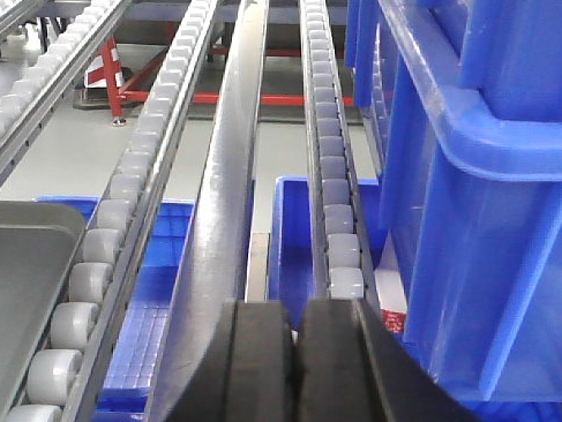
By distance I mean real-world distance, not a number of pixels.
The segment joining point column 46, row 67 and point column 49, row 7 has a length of 365 mm.
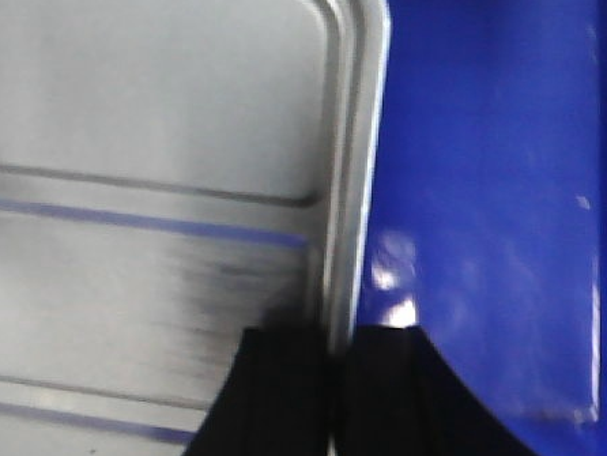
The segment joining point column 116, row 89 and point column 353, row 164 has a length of 47 mm.
